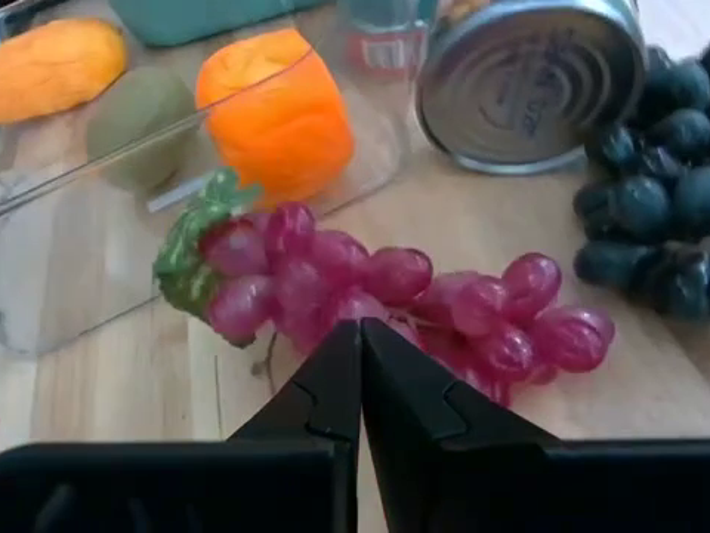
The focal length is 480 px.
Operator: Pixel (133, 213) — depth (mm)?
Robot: ~257 millimeters.
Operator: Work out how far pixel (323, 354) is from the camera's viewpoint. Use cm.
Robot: ~8.5 centimeters.
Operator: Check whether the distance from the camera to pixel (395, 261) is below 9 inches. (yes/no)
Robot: Yes.
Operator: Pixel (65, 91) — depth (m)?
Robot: ~0.310 meters.
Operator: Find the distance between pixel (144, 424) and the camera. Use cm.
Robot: ~19.1 centimeters.
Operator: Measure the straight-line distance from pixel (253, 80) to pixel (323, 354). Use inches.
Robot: ~5.7 inches.
